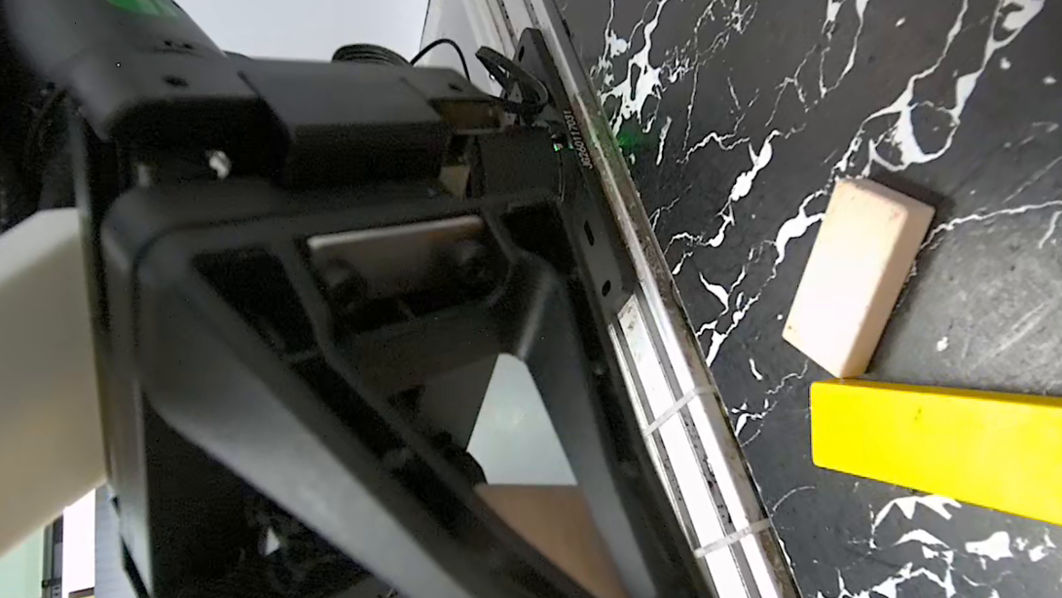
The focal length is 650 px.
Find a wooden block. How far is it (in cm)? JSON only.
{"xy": [1013, 452], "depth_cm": 18.1}
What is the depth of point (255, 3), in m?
0.594
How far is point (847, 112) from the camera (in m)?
0.236
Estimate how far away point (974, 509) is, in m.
0.206
